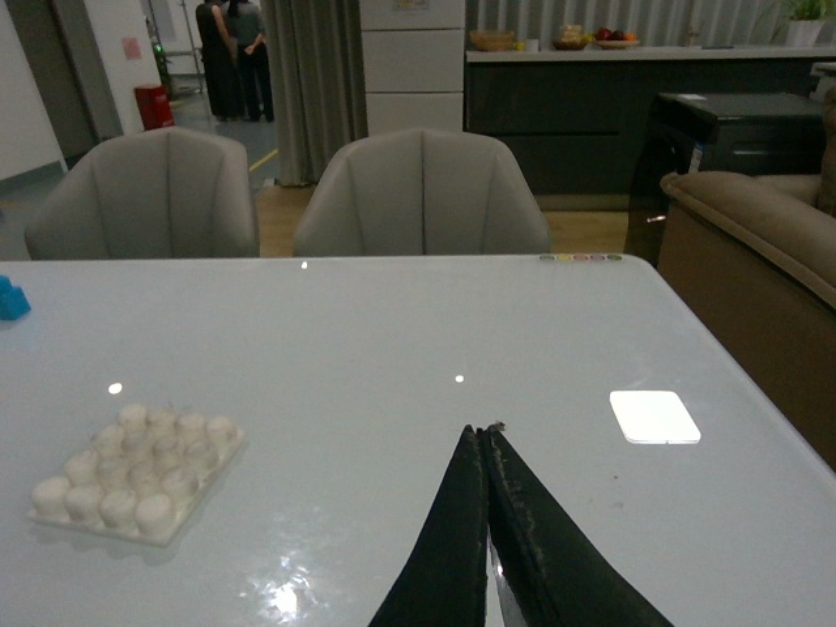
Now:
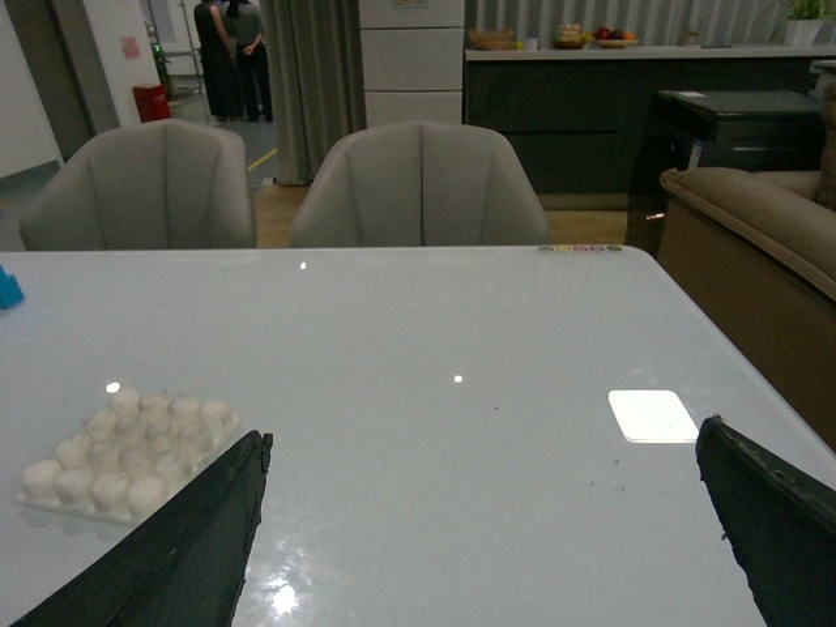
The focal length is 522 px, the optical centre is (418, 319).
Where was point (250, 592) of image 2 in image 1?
[256, 609]
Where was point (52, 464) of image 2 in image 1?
[62, 480]
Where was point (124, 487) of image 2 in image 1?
[133, 504]
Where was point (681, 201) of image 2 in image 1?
[681, 205]
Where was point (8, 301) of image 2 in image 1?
[14, 312]
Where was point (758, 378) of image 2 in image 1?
[756, 391]
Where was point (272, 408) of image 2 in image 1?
[276, 422]
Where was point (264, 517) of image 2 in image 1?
[269, 534]
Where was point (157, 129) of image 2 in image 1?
[160, 137]
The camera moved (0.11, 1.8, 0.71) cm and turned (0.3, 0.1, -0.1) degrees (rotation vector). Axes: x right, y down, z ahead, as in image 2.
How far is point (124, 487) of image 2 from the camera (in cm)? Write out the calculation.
In image 1: (133, 504)
Lens distortion: small
With the camera's turn undone = (133, 504) rotated by (-0.3, -0.1, 0.1) degrees = (131, 507)
Parallax in y = 507 − 487 = 20 px
Pixels from centre = 507 − 319 = 188 px
Depth = (focal length × move down − pixels from centre × move ahead) ÷ parallax = (522 × 1.8 − 188 × 0.71) ÷ 20 = (939.6 − 133.48) ÷ 20 = 806.12 ÷ 20 = 40.3 cm
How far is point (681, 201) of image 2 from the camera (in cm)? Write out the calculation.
In image 1: (681, 205)
Lens distortion: small
With the camera's turn undone = (681, 205) rotated by (-0.3, -0.1, 0.1) degrees = (680, 208)
Parallax in y = 208 − 201 = 7 px, too small to triangulate
Depth by eye ≈ 157.3 cm
